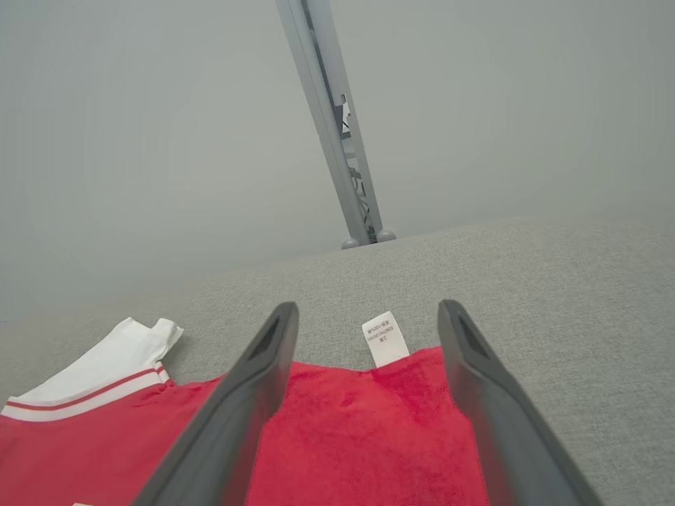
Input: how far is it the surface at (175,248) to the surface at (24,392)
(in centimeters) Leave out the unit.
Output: 46.0
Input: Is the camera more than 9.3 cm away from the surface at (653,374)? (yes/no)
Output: Yes.
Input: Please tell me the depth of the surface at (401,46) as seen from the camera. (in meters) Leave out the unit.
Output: 0.551
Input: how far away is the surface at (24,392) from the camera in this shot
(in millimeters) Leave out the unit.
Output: 328
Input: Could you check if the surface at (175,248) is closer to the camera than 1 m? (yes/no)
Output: Yes.
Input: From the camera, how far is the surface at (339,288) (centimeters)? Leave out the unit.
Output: 33.5
